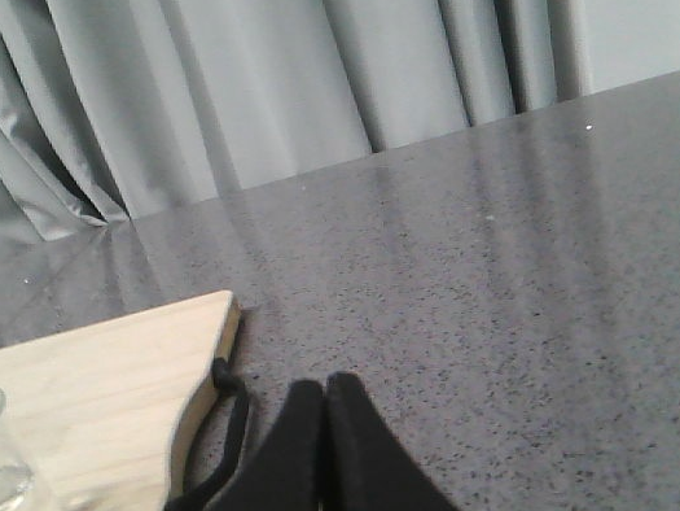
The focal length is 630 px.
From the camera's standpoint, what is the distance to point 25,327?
0.50 m

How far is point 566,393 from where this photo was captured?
25.6 cm

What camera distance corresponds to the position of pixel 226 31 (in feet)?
2.23

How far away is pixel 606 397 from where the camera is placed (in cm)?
24.7

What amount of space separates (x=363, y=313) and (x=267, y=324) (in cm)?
6.2

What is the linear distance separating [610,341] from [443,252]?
0.487ft

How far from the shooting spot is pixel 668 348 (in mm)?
264

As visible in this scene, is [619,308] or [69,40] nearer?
[619,308]

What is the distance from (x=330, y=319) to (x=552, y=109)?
0.42 m

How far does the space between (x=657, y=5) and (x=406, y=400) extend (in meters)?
0.56

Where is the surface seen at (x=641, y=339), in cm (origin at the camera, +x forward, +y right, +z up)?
(27.4, 12.9, -3.6)

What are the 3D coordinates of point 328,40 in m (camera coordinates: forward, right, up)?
(0.668, -0.012, 0.226)

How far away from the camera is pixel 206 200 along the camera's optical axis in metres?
0.71

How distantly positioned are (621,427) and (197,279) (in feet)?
1.10

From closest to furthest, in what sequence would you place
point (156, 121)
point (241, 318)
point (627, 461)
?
point (627, 461) → point (241, 318) → point (156, 121)

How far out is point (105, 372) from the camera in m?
0.34

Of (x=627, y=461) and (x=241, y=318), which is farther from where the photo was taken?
(x=241, y=318)

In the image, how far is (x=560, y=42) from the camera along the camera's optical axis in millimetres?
671

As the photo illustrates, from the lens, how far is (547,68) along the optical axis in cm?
67.4

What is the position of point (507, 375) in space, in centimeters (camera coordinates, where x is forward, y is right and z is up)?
(27.6, 7.2, -5.2)

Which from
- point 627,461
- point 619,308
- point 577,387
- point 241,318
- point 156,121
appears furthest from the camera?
point 156,121

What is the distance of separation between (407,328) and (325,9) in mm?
455

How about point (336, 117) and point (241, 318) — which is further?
point (336, 117)
